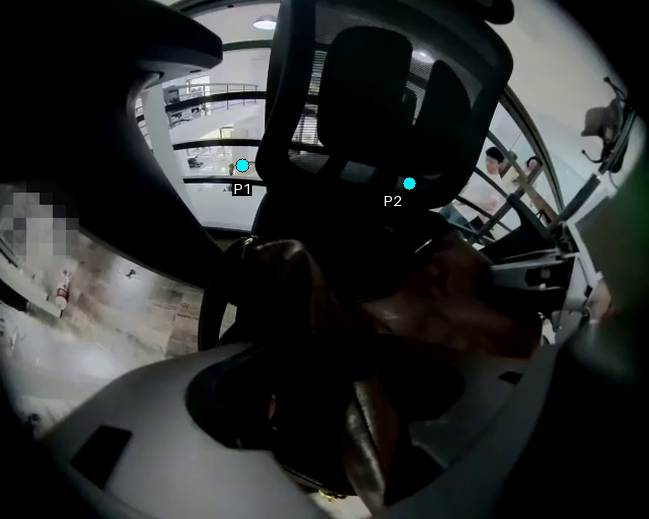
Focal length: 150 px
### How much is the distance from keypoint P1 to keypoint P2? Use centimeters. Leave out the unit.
64.0

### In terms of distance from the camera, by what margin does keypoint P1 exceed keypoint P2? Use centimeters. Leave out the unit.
24.5

